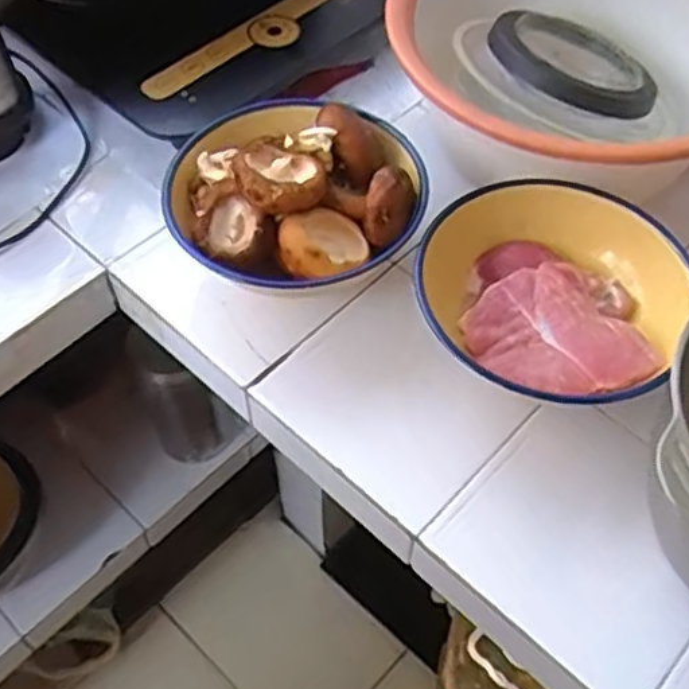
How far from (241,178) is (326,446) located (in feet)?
0.63

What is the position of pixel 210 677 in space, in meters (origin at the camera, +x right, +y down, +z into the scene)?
(-0.179, 0.444, 1.116)

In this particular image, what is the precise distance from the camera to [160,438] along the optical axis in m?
0.92

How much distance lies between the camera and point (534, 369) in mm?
508

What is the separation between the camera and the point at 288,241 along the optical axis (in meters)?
0.53

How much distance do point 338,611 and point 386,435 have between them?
66.1cm

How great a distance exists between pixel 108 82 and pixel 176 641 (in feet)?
2.42

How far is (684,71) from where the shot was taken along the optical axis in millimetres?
662

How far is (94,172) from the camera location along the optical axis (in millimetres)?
667

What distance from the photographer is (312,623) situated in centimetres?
116.3

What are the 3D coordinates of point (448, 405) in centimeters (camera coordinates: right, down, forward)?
(7.4, 4.3, 58.5)

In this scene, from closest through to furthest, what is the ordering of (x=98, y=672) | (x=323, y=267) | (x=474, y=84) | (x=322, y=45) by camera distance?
(x=323, y=267) → (x=474, y=84) → (x=322, y=45) → (x=98, y=672)

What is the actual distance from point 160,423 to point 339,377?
0.40m

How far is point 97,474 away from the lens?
34.65 inches

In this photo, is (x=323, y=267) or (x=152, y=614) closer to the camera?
(x=323, y=267)

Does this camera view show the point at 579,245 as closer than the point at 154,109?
Yes

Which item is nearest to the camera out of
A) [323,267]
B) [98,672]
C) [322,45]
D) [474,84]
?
[323,267]

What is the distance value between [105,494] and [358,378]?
0.41 m

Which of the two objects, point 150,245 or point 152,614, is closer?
point 150,245

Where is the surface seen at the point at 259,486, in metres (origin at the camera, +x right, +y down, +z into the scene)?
(-0.125, 0.208, 1.218)

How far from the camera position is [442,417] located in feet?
1.92

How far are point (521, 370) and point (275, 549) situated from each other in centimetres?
78.3

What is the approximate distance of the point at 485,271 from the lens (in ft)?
1.87
